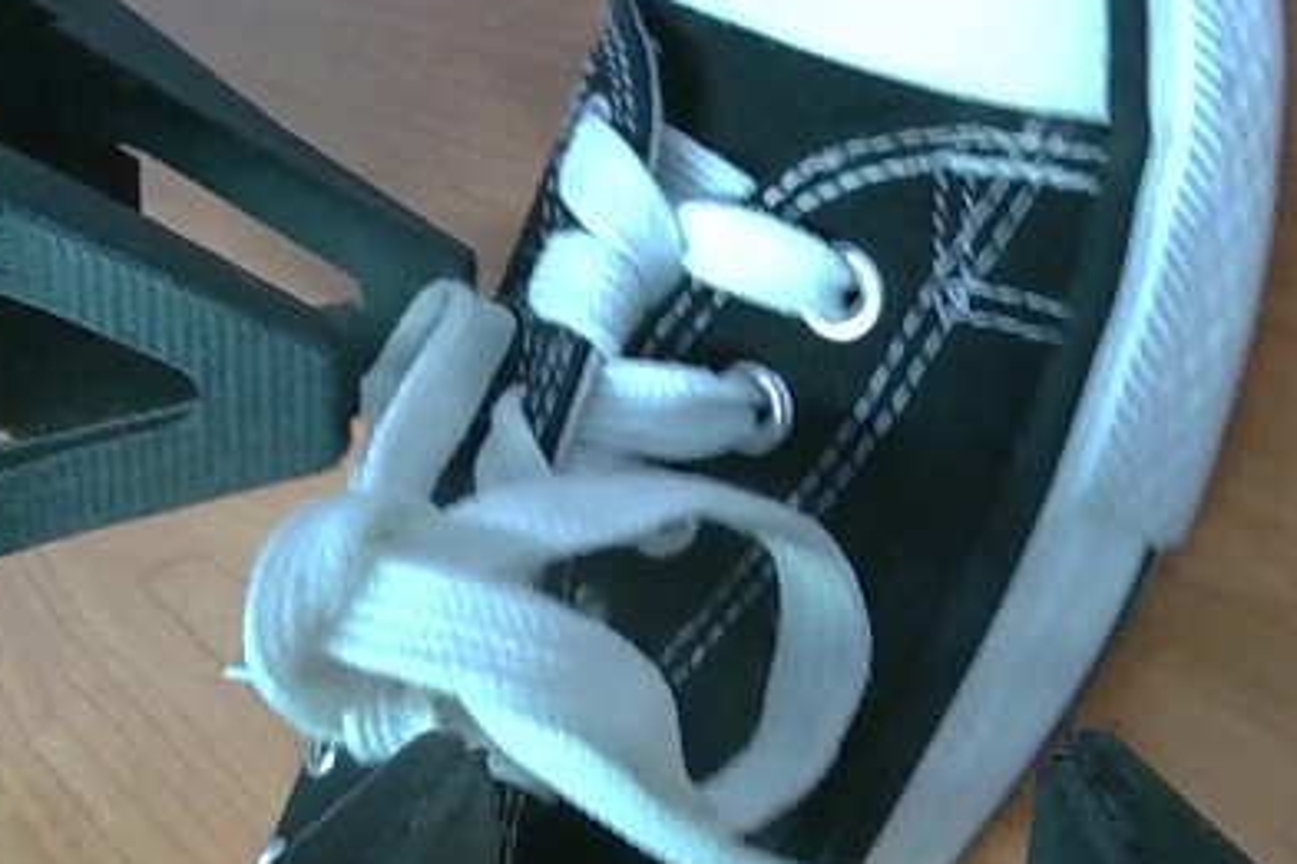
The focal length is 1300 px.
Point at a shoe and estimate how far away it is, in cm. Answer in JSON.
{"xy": [756, 524], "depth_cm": 13.2}
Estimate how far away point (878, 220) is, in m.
0.13
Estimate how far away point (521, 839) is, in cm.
14.7
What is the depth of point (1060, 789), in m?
0.09
